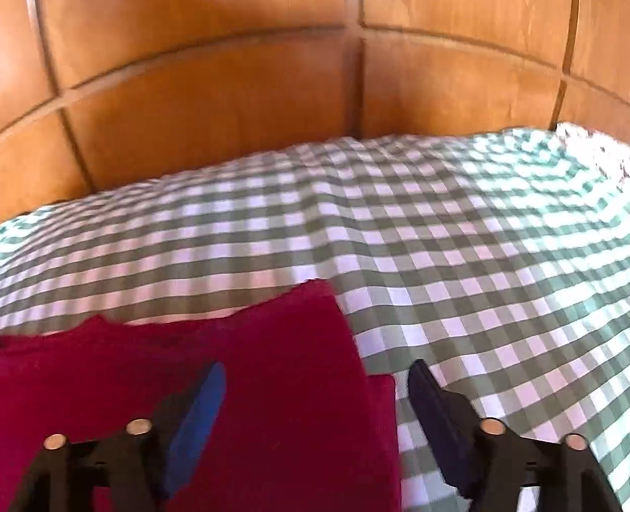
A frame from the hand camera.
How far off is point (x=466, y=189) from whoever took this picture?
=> 27.7 centimeters
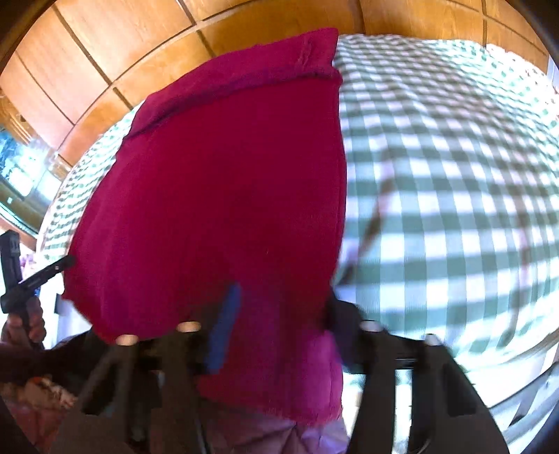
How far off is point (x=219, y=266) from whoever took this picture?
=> 14.2 centimeters
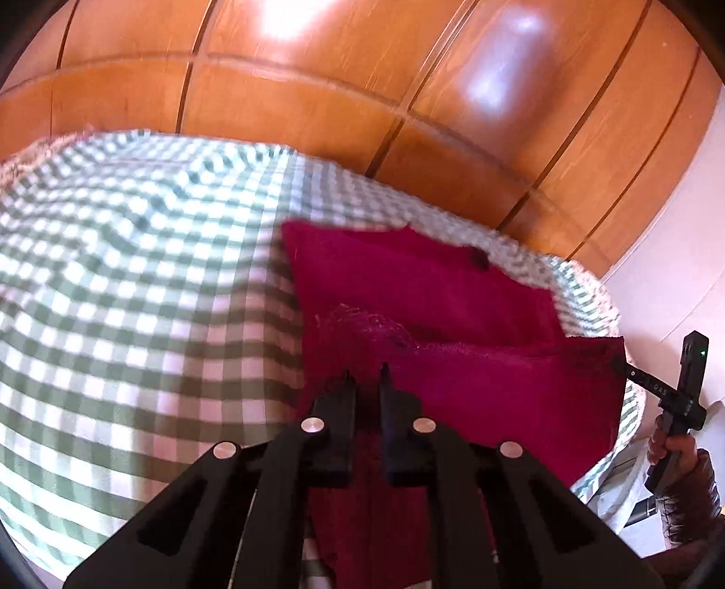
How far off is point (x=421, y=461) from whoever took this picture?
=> 6.4 centimeters
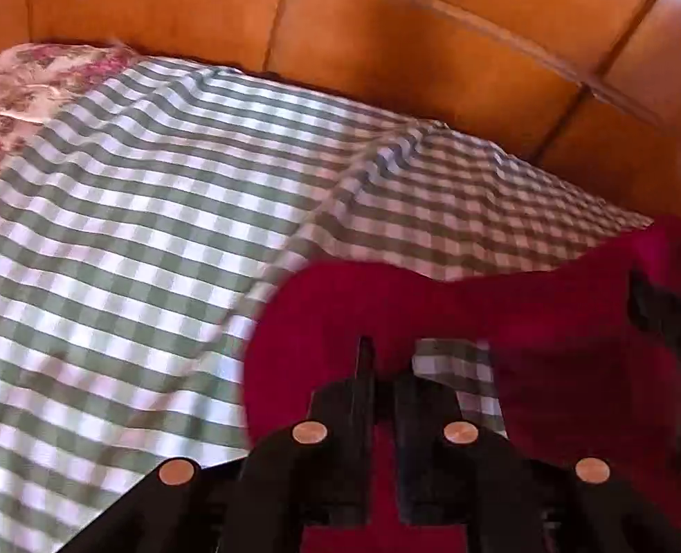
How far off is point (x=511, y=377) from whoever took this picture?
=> 31.9 centimeters
